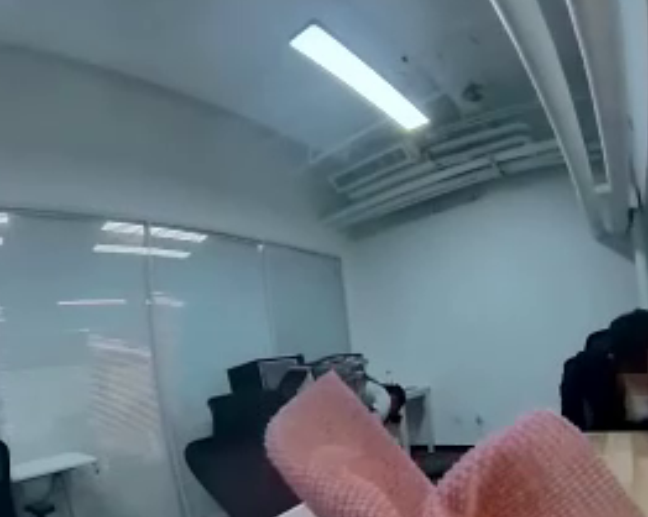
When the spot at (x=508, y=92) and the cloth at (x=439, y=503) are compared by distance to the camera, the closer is the cloth at (x=439, y=503).
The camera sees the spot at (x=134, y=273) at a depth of 2.79 m.
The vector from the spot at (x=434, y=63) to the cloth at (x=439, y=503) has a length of 3.28 m.
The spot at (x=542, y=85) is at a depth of 1.27 m.
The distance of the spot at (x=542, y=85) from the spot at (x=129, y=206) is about 2.73 m.
